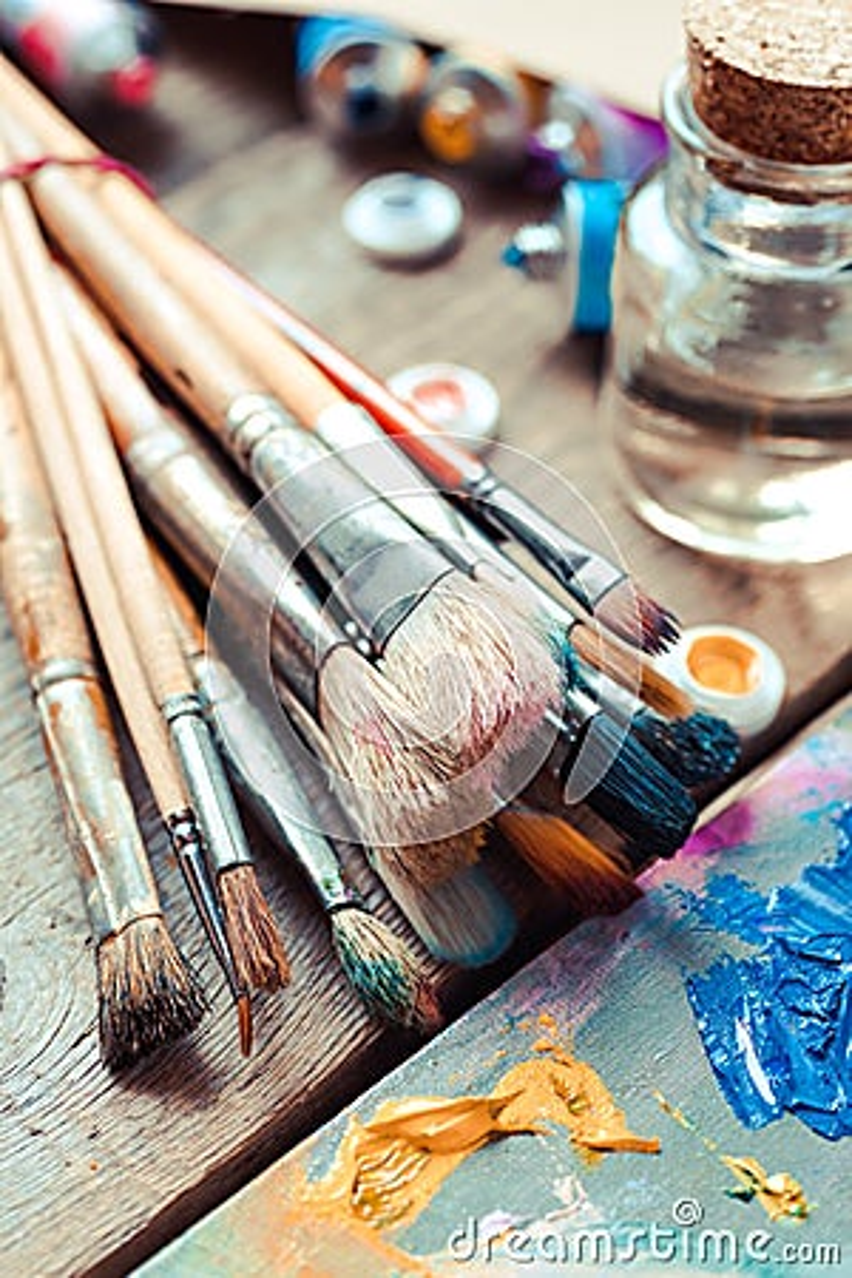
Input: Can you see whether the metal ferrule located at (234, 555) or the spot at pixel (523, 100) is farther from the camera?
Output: the spot at pixel (523, 100)
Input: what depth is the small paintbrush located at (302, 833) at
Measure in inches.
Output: 13.3 in
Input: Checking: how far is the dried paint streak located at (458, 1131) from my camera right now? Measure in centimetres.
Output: 31.9 cm
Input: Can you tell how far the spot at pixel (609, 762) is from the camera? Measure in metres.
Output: 0.326 m
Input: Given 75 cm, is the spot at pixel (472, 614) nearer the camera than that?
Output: yep
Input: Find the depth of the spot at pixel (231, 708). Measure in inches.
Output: 13.5 in
